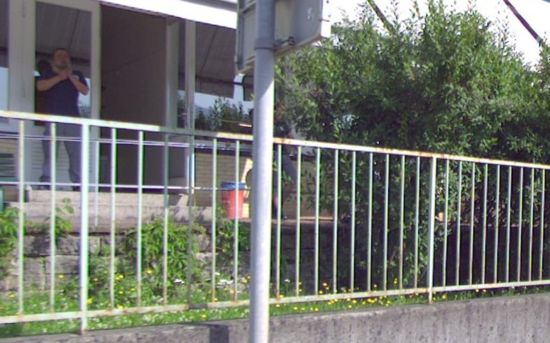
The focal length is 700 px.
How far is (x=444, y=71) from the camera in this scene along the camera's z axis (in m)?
6.46

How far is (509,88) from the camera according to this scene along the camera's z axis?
804 cm

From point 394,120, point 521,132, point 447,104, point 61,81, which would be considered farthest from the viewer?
point 61,81

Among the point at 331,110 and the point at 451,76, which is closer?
the point at 451,76

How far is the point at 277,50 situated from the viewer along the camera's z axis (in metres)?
4.00

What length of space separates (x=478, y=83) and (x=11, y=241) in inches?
198

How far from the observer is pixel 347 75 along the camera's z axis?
7.11 m

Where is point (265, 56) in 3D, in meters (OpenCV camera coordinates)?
(-0.04, -0.61, 4.01)

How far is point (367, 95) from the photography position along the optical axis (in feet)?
22.8

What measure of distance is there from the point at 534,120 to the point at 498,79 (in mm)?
750

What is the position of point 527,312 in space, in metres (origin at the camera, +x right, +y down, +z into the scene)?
(2.06, 1.10, 5.46)

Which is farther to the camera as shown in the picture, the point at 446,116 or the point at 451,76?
the point at 446,116

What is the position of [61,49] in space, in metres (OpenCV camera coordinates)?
(-2.62, -1.47, 9.67)

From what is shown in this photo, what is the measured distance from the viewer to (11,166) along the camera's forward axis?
942 cm

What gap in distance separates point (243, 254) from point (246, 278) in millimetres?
250

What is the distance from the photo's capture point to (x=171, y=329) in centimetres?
496

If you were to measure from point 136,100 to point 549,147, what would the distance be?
7.00 meters

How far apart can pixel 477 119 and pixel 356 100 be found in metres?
1.23

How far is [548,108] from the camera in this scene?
295 inches

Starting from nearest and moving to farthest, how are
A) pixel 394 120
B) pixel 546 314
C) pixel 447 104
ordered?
1. pixel 546 314
2. pixel 447 104
3. pixel 394 120

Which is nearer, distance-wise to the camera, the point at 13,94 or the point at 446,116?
the point at 446,116

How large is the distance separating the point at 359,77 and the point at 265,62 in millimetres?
3200

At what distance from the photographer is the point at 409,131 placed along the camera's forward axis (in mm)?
6993
